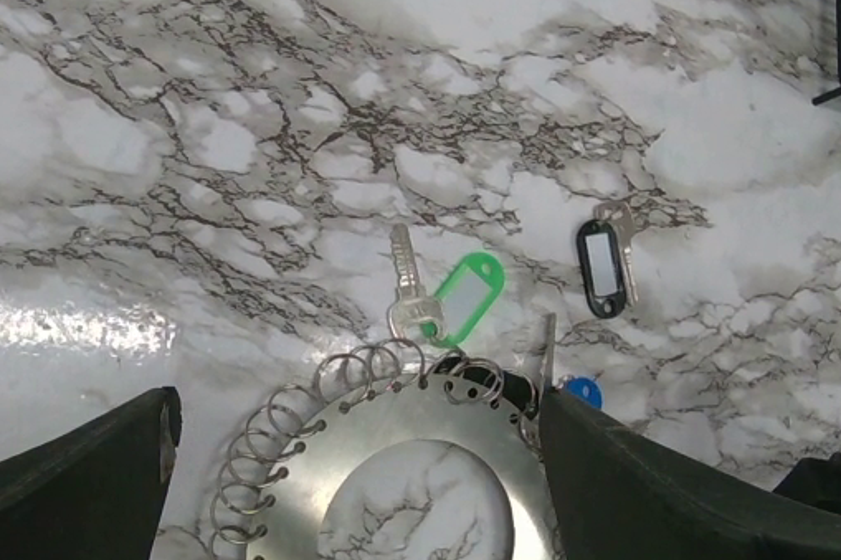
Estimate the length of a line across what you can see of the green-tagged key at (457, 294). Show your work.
Actual size ≈ 2.3 cm
Endpoints: (443, 284), (483, 314)
Apparent size = sqrt((483 - 443)^2 + (314 - 284)^2) = 50 px
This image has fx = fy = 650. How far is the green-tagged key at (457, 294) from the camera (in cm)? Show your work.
Distance = focal length * actual size / apparent size = 650 * 2.3 / 50 = 29.9 cm
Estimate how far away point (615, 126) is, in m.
0.330
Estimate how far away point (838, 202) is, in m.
0.389
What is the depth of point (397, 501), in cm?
26.8
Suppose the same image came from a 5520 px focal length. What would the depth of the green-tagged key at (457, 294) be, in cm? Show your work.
Distance = focal length * actual size / apparent size = 5520 * 2.3 / 50 = 253.9 cm
